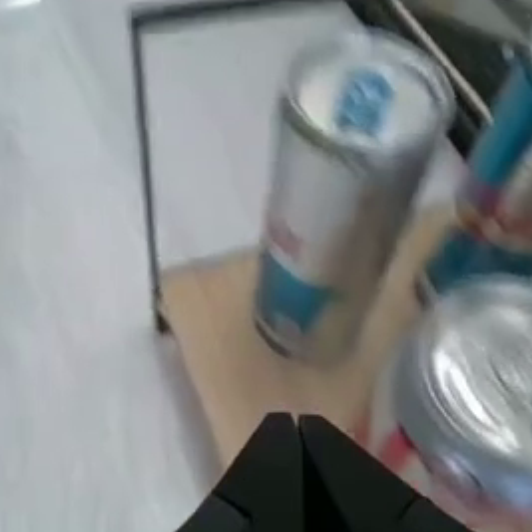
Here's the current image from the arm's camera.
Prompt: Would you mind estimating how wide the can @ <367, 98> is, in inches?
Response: I'd put it at 1.9in.

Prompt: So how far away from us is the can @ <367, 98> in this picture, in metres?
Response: Maybe 0.194m.

